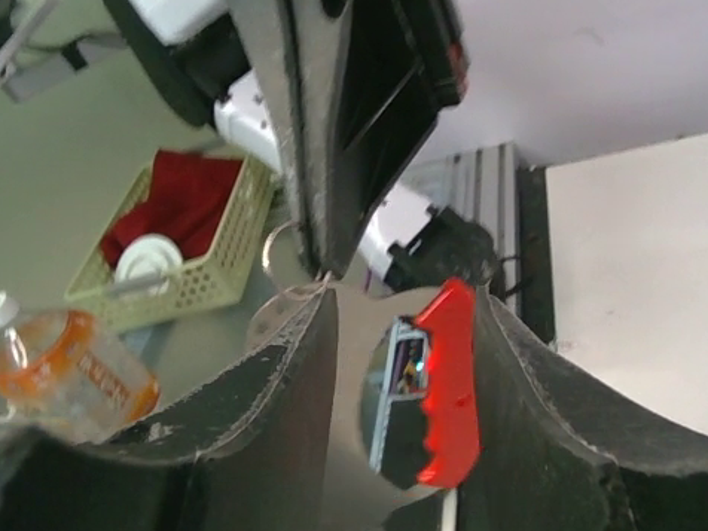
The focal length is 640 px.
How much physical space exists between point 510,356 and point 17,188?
1371 millimetres

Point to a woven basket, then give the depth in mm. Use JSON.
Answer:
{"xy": [176, 247], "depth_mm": 832}

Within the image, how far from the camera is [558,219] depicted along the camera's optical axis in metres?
0.672

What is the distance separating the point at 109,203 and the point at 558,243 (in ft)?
2.910

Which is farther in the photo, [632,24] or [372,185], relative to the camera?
[632,24]

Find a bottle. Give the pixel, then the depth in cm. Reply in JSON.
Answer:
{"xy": [63, 366], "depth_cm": 61.7}

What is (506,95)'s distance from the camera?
74.8cm

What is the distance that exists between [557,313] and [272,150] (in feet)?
0.973

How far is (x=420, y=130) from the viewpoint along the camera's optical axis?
0.745 feet

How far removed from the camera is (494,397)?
0.368 ft

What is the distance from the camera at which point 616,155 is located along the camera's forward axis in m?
0.702

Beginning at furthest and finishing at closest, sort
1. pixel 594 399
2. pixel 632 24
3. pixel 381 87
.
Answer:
pixel 632 24 > pixel 381 87 > pixel 594 399

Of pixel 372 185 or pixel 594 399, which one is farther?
pixel 372 185

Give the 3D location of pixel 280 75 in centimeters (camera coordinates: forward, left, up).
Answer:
(19.4, 2.2, 5.8)

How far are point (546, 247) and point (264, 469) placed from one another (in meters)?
0.615

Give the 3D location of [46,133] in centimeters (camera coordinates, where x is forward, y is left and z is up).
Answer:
(116.7, 53.8, 23.6)

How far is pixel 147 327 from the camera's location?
84.4 centimetres

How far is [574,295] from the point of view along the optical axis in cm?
59.4

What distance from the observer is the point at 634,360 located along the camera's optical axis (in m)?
0.520
